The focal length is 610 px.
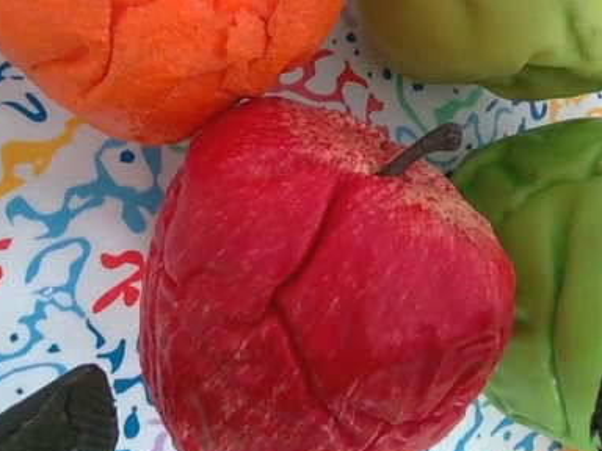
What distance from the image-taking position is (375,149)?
98 millimetres

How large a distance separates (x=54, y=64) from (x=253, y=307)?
0.142 feet

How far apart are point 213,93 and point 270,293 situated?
0.106 feet

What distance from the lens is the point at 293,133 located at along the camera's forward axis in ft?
0.306

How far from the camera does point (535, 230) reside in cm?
11.0

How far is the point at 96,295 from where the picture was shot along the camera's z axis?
133 mm

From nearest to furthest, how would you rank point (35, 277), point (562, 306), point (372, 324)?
point (372, 324)
point (562, 306)
point (35, 277)

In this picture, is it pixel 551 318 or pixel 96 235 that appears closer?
pixel 551 318

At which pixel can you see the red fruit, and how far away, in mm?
[322, 296], 81 mm

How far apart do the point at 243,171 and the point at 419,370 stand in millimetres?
37

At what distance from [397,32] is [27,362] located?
0.332 feet

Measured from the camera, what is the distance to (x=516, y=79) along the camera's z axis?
121 mm

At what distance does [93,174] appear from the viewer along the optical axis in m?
0.131

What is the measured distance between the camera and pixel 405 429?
0.090 meters

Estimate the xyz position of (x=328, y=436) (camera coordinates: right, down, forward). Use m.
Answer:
(0.004, 0.029, 0.085)

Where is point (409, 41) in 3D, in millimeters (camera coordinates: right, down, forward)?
(22, -37, 119)

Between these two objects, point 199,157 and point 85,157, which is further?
point 85,157

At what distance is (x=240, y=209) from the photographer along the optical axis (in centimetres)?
8.5
